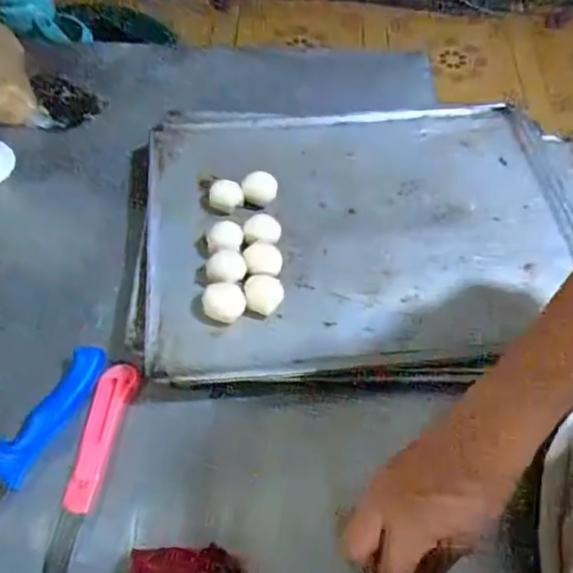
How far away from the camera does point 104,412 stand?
19.92 inches

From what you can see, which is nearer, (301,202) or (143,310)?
(143,310)

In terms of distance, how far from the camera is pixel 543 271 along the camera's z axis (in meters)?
0.564

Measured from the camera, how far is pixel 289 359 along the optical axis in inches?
19.87

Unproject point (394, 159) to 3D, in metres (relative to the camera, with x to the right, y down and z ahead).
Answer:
(0.126, -0.149, 0.644)

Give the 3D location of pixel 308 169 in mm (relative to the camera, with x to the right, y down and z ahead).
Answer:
(24, -133, 623)

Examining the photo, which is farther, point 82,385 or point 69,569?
point 82,385

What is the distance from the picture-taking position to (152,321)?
51.9 cm

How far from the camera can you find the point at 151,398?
518 millimetres

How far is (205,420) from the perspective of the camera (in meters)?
0.527

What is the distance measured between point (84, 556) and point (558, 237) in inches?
21.98

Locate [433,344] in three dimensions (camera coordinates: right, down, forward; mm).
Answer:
(139, 55, 520)

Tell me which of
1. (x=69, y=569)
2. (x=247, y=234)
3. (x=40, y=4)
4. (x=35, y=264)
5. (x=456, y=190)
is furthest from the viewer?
(x=40, y=4)

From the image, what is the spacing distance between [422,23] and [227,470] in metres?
1.817

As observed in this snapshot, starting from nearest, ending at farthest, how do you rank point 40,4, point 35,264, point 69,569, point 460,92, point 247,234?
point 69,569, point 247,234, point 35,264, point 40,4, point 460,92

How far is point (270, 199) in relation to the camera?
591mm

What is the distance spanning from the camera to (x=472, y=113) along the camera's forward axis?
26.68 inches

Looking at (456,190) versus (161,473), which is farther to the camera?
(456,190)

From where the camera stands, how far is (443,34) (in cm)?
192.3

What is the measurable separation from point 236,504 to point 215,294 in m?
0.201

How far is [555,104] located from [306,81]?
128.6 cm

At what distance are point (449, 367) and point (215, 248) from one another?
9.90 inches

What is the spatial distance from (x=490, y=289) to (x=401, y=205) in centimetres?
13.6
